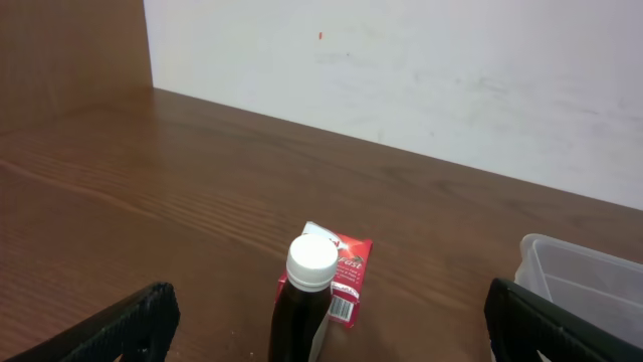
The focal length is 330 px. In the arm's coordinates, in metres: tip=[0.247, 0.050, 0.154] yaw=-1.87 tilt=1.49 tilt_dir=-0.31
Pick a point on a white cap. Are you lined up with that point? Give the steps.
White cap: pixel (312, 259)
Spot straight below the gripper: below the image
Offset right in the image ≈ 0.005 m
Offset up in the image ≈ 0.074 m
Image right, in the arm's axes = (cos(yaw), sin(yaw)) = (cos(-1.87), sin(-1.87)) = (-0.295, -0.956)
Image up, in the arm's axes = (-sin(yaw), cos(yaw)) = (0.956, -0.295)
Move = offset right × image right + offset up × image up = 0.005 × (-0.295, -0.956) + 0.074 × (0.956, -0.295) = (0.069, -0.027) m
New position = tip + move = (0.247, 0.050) + (0.069, -0.027) = (0.316, 0.023) m
Length of the move = √(0.069² + (-0.027)²) = 0.074 m
Lined up (within 0.02 m)? 0.074 ≥ 0.02, so no
